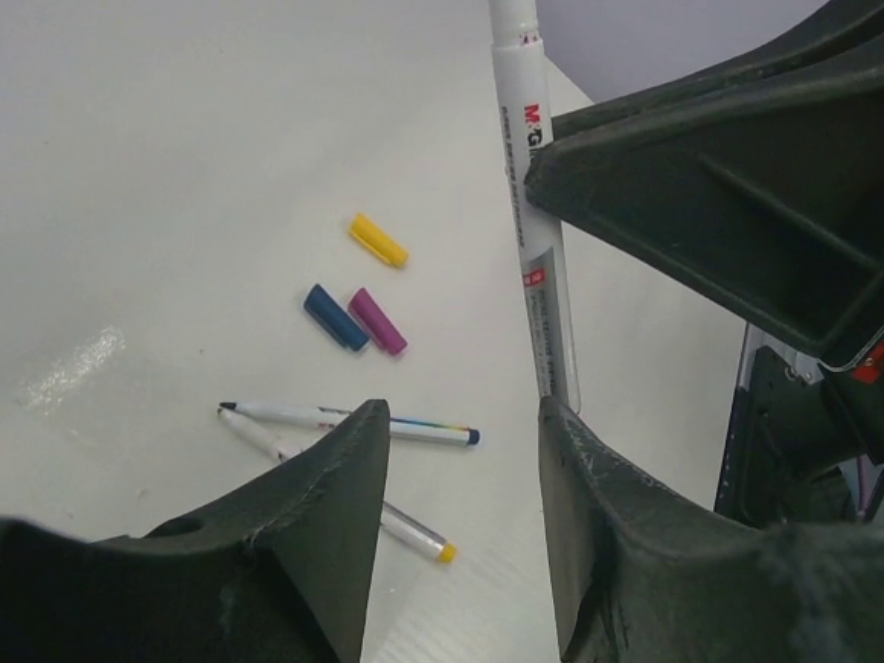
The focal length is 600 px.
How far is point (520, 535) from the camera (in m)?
0.323
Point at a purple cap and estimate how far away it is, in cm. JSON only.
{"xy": [363, 307], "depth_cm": 33.1}
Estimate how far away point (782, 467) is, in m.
0.471
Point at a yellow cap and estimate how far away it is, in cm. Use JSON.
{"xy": [363, 229], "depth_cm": 36.0}
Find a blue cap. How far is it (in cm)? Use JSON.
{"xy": [323, 310], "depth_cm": 31.6}
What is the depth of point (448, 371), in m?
0.352
